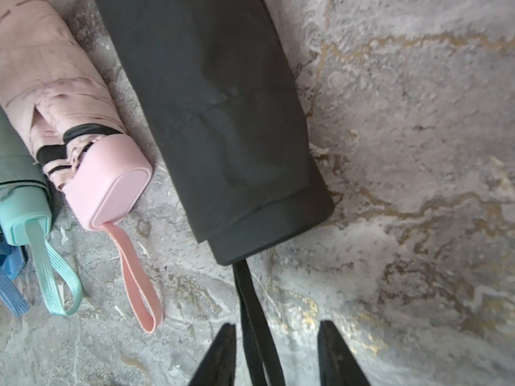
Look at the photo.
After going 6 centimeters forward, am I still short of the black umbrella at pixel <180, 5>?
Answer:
no
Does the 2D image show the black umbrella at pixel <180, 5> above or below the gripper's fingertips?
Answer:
above
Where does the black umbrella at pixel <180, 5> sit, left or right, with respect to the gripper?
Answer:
left
